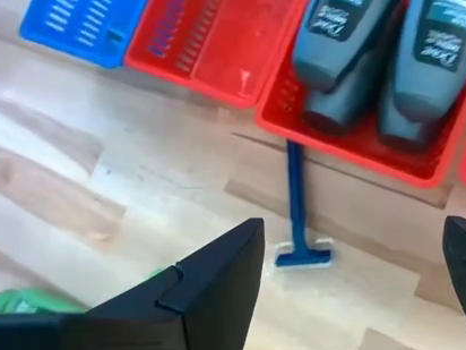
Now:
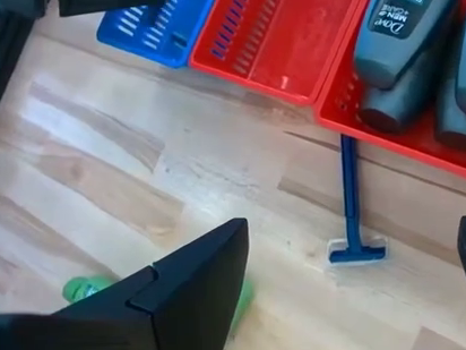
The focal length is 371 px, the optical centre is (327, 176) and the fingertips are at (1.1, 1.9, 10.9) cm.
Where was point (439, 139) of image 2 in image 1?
[382, 142]
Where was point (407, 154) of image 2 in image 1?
[348, 158]
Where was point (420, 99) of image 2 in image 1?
[363, 101]
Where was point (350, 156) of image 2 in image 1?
[296, 158]
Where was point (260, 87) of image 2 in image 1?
[201, 88]
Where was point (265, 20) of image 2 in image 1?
[208, 16]
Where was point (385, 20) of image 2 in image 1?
[324, 22]
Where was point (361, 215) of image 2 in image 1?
[307, 218]
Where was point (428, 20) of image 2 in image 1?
[367, 23]
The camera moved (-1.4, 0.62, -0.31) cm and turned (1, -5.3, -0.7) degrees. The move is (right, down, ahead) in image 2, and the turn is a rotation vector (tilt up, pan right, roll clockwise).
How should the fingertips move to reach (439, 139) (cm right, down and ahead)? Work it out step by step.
In image 1: (382, 142)
Lens distortion: small
Without the rotation = (382, 142) rotated by (-1, 5.3, 0.7) degrees = (418, 149)
Disparity in x = 418 - 439 = -21 px
Pixels from centre = 418 - 327 = 91 px
Depth = (focal length * move right - pixels from centre * move ahead) / disparity = (371 * (-1.4) - 91 * (-0.31)) / (-21) = (-519.4 - (-28.21)) / (-21) = -491.19 / (-21) = 23.4 cm
Right of the camera = (x - centre x) * depth / focal length = (439 - 327) * 23.4 / 371 = 7.1 cm
Down from the camera = (y - centre y) * depth / focal length = (139 - 176) * 23.4 / 371 = -2.3 cm
From the fingertips = (right, down, depth) - fingertips = (7.1, -2.3, 23.4) - (1.1, 1.9, 10.9) = (6.0, -4.2, 12.5) cm
Is that point where the fingertips would close? no
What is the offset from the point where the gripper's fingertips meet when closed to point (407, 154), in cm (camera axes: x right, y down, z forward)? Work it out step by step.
In image 1: (348, 158)
Lens distortion: small
Without the rotation = (348, 158) rotated by (-1, 5.3, 0.7) degrees = (383, 165)
Disparity in x = 383 - 407 = -24 px
Pixels from centre = 383 - 327 = 56 px
Depth = (focal length * move right - pixels from centre * move ahead) / disparity = (371 * (-1.4) - 56 * (-0.31)) / (-24) = (-519.4 - (-17.36)) / (-24) = -502.04 / (-24) = 20.9 cm
Right of the camera = (x - centre x) * depth / focal length = (407 - 327) * 20.9 / 371 = 4.5 cm
Down from the camera = (y - centre y) * depth / focal length = (154 - 176) * 20.9 / 371 = -1.2 cm
From the fingertips = (right, down, depth) - fingertips = (4.5, -1.2, 20.9) - (1.1, 1.9, 10.9) = (3.4, -3.1, 10.0) cm
Is that point where the fingertips would close? no
